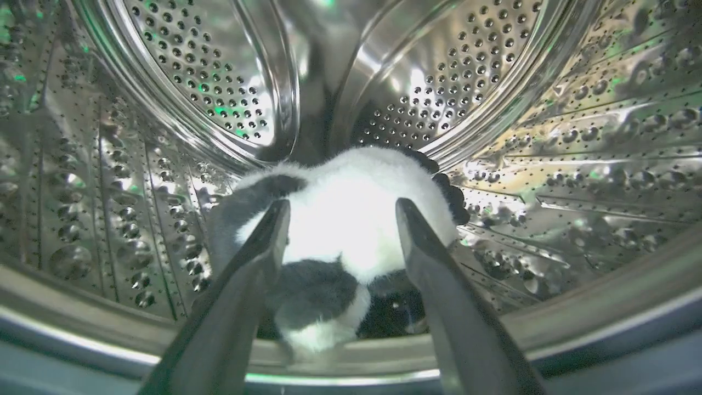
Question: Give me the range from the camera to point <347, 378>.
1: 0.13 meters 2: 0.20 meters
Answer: 1

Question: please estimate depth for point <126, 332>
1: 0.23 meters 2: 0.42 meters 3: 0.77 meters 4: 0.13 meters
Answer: 4

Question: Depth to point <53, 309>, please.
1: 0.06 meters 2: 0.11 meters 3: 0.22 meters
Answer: 2

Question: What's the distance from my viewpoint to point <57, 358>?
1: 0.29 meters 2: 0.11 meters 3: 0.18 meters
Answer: 2

